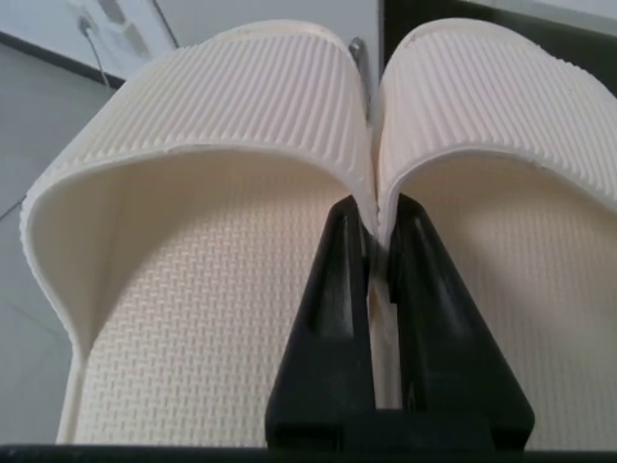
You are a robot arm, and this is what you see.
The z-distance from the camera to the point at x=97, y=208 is 0.206 metres.
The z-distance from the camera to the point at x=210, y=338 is 0.181 metres.
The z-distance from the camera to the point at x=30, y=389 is 1.119 metres.
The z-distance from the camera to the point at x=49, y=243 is 0.189 metres.
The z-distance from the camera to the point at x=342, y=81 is 0.181 metres.
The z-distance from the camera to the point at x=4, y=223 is 1.358 metres.
